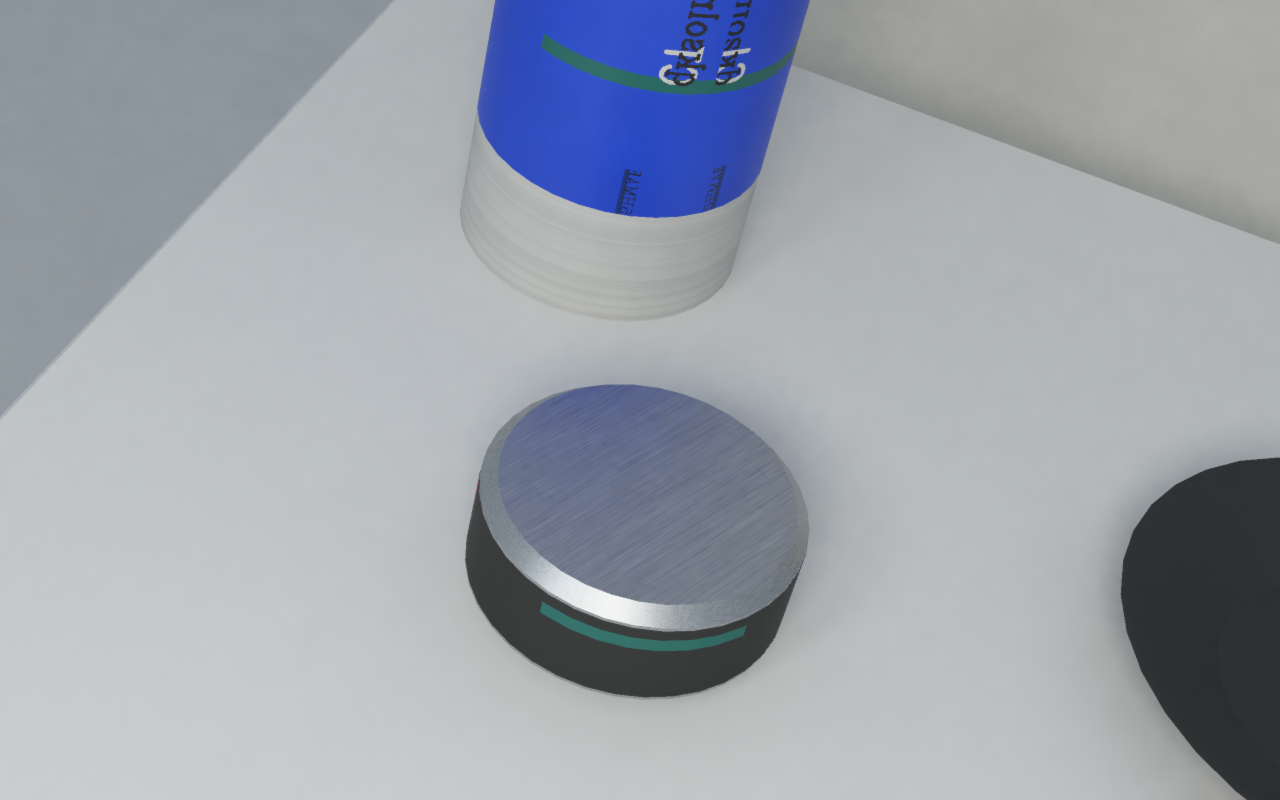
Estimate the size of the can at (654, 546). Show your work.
Real size ≈ 8.2 cm
Edges: (474, 501), (795, 582)
Apparent size = sqrt((795 - 474)^2 + (582 - 501)^2) = 331 px
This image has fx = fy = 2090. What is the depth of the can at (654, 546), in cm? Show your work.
Depth = focal length * real size / apparent size = 2090 * 8.2 / 331 = 51.8 cm
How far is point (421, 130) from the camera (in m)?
0.68
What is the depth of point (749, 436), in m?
0.55
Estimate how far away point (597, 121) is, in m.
0.58
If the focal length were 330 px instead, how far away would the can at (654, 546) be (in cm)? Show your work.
Depth = focal length * real size / apparent size = 330 * 8.2 / 331 = 8.2 cm
